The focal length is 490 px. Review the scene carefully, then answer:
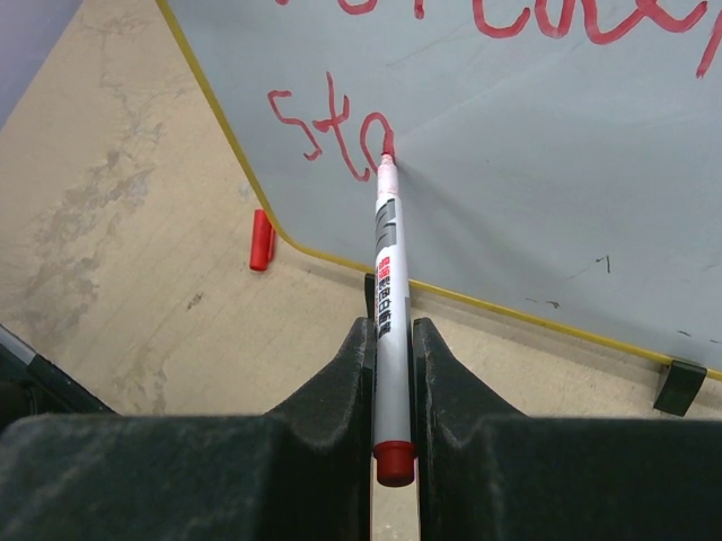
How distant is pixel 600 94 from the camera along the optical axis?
0.134 meters

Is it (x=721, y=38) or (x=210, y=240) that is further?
(x=210, y=240)

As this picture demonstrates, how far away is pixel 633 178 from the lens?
0.147 m

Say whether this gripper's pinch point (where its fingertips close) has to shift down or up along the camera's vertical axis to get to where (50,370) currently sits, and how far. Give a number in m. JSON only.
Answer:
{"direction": "down", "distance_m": 0.047}

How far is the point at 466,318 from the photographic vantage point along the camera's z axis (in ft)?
0.875

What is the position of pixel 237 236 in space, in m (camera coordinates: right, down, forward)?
(-0.086, -0.024, 0.355)

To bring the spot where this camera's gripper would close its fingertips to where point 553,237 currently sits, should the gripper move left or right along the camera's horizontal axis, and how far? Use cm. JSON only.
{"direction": "right", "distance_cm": 6.4}

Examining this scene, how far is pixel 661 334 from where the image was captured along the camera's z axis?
0.622ft

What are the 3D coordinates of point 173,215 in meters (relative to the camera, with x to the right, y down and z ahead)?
(-0.143, -0.042, 0.388)

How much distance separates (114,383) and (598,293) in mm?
324

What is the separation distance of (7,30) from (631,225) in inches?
24.32

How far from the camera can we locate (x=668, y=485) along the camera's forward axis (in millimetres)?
29

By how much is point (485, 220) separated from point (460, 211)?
1.1cm

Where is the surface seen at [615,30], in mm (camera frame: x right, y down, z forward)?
(65, -61, 120)

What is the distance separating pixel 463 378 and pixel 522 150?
9.4 cm

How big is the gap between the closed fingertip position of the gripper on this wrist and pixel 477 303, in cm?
11.2

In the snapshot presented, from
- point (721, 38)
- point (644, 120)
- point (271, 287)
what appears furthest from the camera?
point (271, 287)

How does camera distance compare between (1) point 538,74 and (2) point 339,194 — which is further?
(2) point 339,194

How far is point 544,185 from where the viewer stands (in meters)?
0.168

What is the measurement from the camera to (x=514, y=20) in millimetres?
133

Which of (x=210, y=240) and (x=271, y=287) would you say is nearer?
(x=271, y=287)

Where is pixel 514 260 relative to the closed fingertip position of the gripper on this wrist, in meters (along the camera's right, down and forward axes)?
(0.056, -0.032, 0.058)

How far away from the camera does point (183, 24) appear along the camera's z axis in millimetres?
209

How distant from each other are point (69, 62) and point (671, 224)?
0.575 m

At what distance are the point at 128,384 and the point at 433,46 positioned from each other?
0.310m

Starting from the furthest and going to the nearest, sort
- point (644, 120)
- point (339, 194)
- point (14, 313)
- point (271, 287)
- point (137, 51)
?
point (137, 51) > point (14, 313) > point (271, 287) > point (339, 194) > point (644, 120)

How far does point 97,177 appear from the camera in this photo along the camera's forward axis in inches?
17.38
